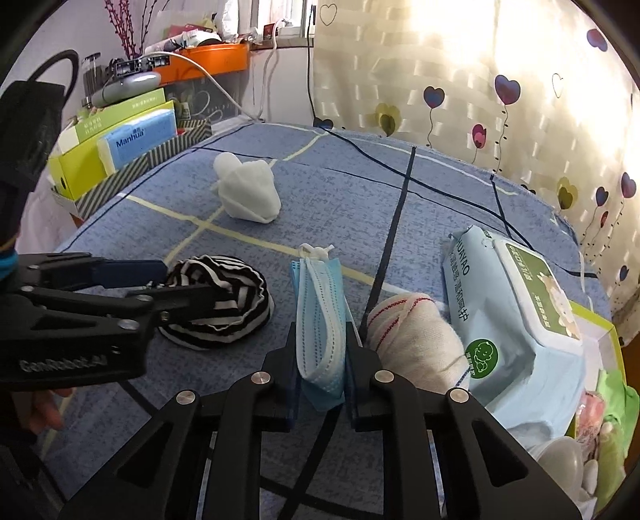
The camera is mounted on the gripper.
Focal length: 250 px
Measured from the camera, the closer of the point at (455,85) and the folded blue face mask located at (320,320) is the folded blue face mask located at (320,320).
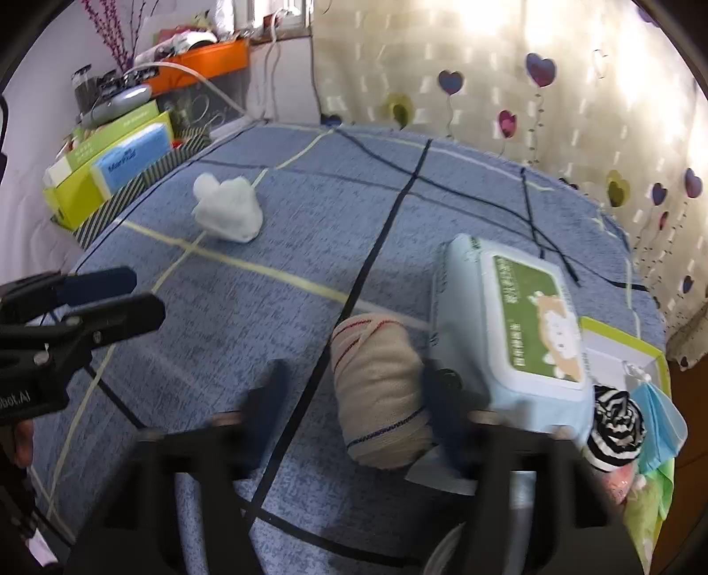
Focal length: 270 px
Measured from the camera, the closer of the bundled white sock located at (228,215) and the green label located at (509,323) is the green label.
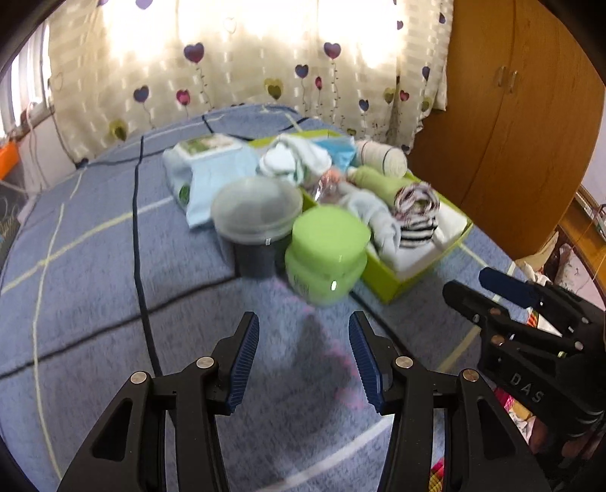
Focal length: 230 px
Measured from the camera, the closer of the point at (348,342) and the point at (311,190) is the point at (348,342).
